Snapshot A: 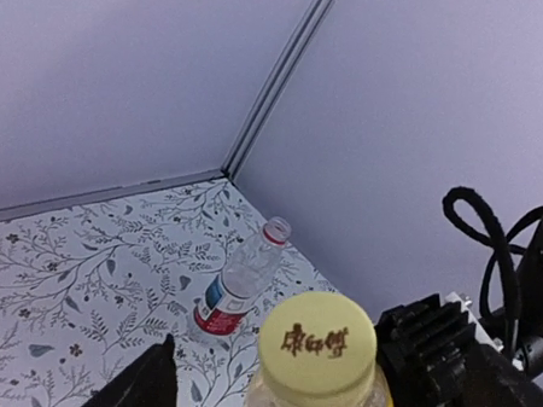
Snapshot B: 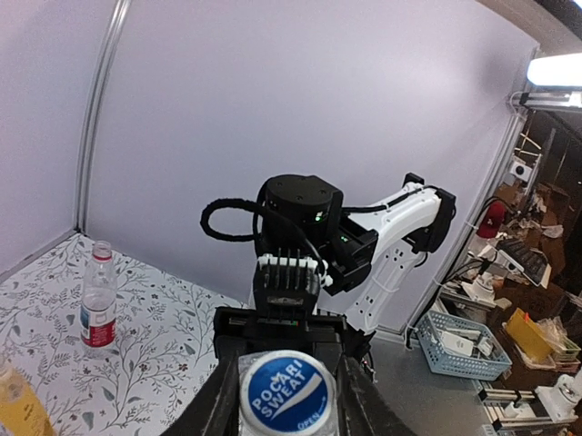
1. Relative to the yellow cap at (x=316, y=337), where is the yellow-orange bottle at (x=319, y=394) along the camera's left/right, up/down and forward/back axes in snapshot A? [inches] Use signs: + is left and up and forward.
0.0, -0.4, -0.4
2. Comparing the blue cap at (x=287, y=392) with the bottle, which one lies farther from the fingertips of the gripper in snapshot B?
bottle
